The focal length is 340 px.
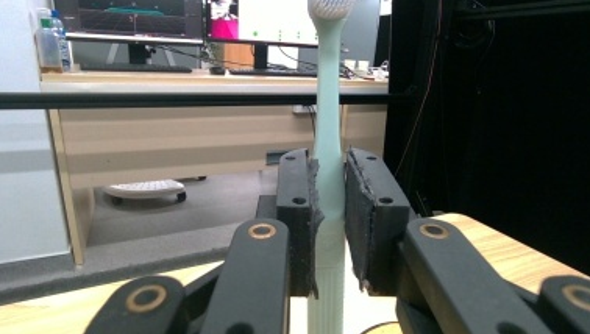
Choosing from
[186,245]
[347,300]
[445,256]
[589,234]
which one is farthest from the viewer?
[186,245]

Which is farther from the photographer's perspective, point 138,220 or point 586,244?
point 138,220

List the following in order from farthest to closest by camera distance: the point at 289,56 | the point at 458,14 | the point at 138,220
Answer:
the point at 289,56 → the point at 138,220 → the point at 458,14

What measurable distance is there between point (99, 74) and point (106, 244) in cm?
78.8

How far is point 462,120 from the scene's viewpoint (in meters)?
1.493

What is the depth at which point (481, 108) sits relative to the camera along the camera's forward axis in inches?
56.36

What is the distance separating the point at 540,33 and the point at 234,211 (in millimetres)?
1627

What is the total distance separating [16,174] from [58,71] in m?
0.398

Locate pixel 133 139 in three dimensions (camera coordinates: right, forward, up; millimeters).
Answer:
(-652, 1357, 111)

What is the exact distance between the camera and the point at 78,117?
1249 mm

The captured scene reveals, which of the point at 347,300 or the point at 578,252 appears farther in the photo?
the point at 578,252

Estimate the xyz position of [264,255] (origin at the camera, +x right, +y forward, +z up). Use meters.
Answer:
(-0.006, 0.065, -0.017)

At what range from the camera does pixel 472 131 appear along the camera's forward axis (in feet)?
4.879

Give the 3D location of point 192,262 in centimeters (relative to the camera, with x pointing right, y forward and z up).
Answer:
(-44.6, 148.3, -41.8)

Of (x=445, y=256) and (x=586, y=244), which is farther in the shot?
(x=586, y=244)

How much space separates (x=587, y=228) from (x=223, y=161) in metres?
1.371

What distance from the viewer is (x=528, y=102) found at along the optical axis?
4.070ft

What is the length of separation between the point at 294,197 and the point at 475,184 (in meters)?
1.617

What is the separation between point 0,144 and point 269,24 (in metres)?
1.280

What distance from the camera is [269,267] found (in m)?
0.061

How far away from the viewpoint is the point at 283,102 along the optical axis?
120.7cm

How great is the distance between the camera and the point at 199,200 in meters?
2.087

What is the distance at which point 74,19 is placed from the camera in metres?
1.499
